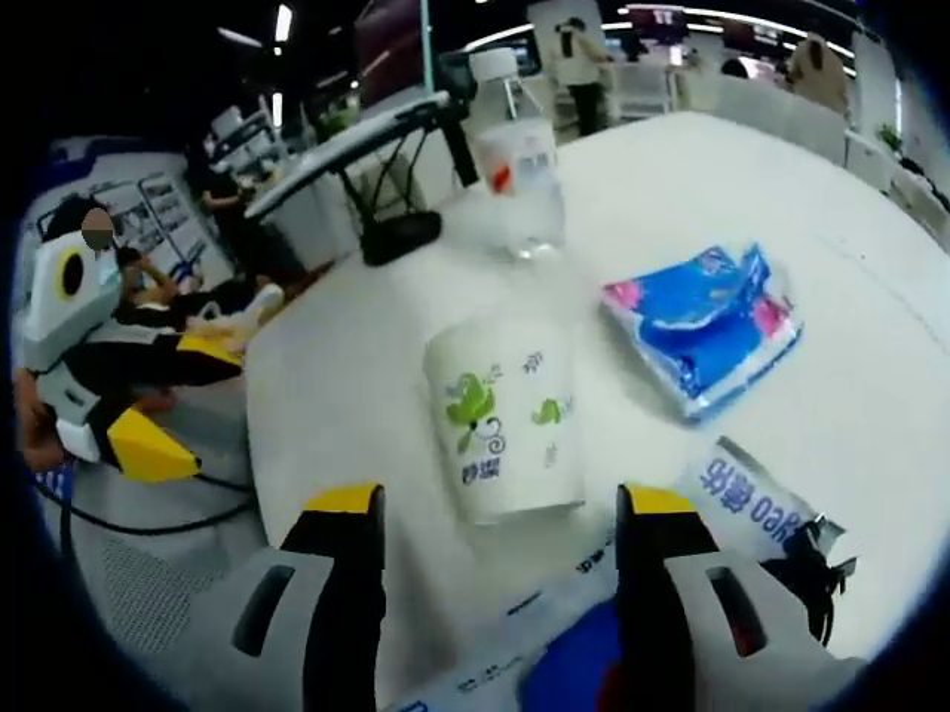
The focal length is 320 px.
To swap the places of the blue tissue pack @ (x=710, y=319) and the paper cup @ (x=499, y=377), which way in the image must the paper cup move, right or left? right
If a visual-servo error is the blue tissue pack's pixel position minus the paper cup's, does the x part of that error point left or right? right
